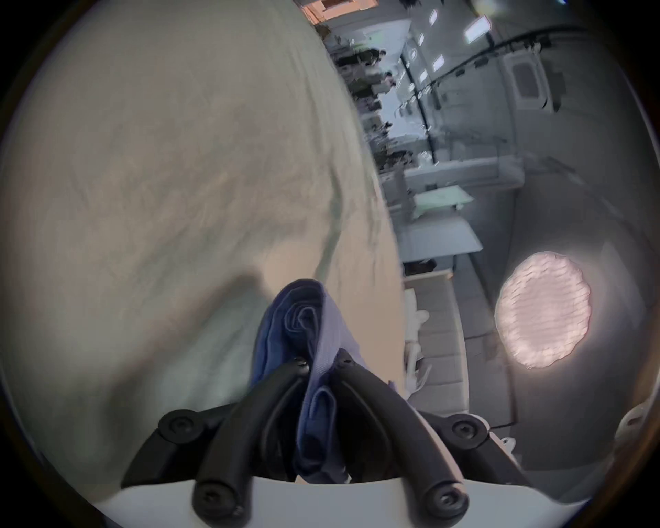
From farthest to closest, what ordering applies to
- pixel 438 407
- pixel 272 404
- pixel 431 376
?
1. pixel 431 376
2. pixel 438 407
3. pixel 272 404

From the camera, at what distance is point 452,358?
870 millimetres

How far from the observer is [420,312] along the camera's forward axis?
978 millimetres

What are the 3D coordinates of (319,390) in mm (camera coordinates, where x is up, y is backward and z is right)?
(-57, -77, -5)

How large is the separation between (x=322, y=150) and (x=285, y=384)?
0.886 ft

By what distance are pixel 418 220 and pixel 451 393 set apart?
3.749m

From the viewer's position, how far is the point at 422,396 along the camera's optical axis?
0.796m

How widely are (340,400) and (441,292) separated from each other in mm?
1371

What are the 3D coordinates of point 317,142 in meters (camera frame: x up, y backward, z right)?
(0.162, -0.226, -0.016)

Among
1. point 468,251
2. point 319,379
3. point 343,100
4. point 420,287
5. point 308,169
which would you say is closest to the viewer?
point 319,379

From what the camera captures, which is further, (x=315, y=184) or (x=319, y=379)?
(x=315, y=184)

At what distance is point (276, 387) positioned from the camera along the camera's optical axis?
0.224 ft

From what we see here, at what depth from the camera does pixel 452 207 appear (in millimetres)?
3794

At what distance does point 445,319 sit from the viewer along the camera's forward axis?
3.473 feet

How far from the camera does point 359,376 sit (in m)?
0.077

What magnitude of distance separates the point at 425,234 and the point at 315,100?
3615 millimetres

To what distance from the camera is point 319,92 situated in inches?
10.73

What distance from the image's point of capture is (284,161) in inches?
6.08

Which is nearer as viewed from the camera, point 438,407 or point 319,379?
point 319,379

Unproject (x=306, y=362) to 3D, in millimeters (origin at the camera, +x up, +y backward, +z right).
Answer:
(-46, -85, -11)

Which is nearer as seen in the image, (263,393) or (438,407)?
(263,393)

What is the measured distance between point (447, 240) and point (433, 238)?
26.6cm

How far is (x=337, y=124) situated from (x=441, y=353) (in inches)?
45.77
